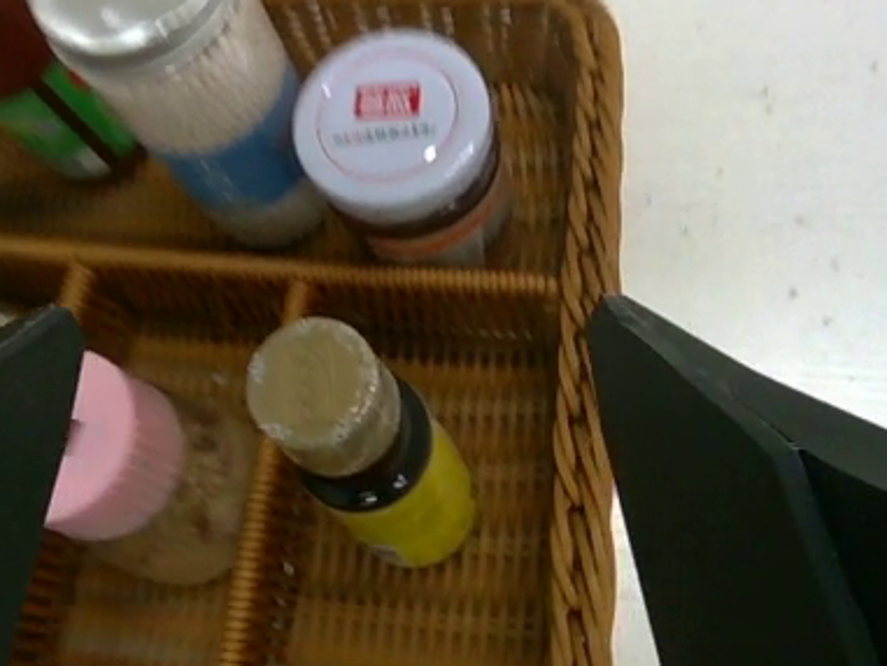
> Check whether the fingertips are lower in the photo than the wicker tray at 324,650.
No.
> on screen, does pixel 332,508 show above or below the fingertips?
Below.
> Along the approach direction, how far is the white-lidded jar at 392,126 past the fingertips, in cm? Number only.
12
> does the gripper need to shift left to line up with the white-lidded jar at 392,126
No.
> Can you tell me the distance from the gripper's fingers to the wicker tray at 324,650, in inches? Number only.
8
